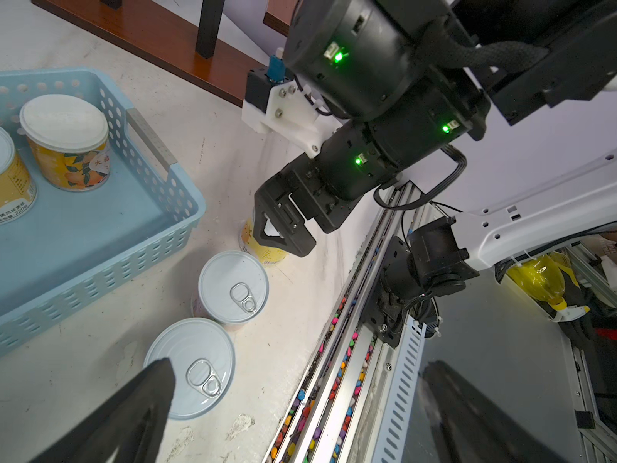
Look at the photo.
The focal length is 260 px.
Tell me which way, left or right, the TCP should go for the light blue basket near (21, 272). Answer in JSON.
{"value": "left"}
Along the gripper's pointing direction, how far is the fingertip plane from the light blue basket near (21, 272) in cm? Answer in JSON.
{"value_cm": 14.1}
